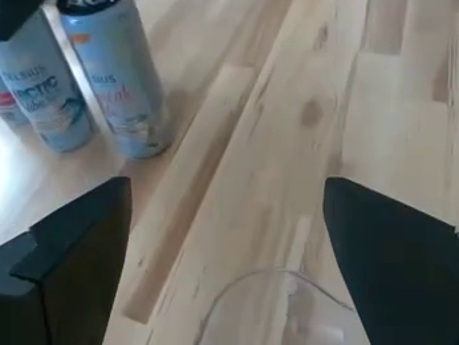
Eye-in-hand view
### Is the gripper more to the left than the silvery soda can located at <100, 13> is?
nope

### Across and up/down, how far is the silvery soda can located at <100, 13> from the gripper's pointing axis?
3.1 inches to the left, then 1.0 inches up

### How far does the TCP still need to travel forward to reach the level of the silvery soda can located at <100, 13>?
8.5 inches

